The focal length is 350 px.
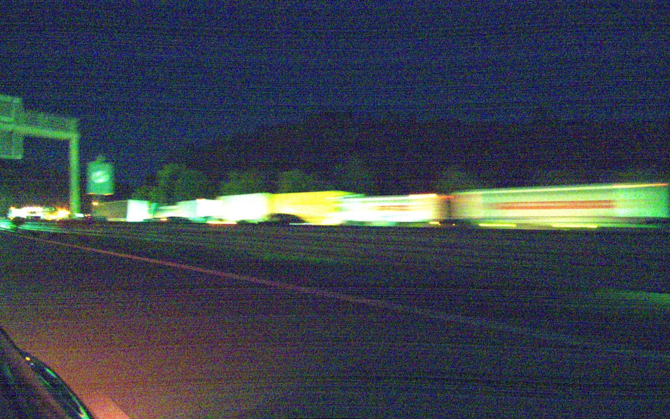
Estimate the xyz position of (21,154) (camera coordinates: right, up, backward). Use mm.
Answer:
(-21738, 3672, -24529)

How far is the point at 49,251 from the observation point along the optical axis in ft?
48.4

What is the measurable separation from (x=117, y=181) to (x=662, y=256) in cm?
2604

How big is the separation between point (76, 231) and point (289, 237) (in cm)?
1891

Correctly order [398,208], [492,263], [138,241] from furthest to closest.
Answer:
1. [398,208]
2. [138,241]
3. [492,263]

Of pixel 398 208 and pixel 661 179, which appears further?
pixel 661 179

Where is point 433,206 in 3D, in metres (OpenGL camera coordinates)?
(5.97, 0.10, -20.09)

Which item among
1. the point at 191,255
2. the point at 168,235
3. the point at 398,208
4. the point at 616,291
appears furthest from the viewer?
the point at 398,208

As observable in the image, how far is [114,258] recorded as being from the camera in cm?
1198

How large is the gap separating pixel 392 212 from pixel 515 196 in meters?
6.55

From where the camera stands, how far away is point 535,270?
5468 millimetres

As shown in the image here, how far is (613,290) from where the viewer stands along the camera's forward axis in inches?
189

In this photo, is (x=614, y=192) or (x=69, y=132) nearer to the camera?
(x=614, y=192)

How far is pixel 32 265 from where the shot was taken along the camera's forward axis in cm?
1063

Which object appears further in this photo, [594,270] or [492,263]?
[492,263]

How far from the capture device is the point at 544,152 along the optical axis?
5728 centimetres

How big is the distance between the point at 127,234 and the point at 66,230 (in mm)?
9936

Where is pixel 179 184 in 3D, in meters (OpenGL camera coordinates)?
(-26.67, 4.13, -61.82)

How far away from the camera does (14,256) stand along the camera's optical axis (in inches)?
515

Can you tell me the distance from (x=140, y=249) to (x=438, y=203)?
15.6 meters

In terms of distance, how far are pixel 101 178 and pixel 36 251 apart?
8.53 metres

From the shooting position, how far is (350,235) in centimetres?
783

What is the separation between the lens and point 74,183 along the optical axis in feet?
85.0
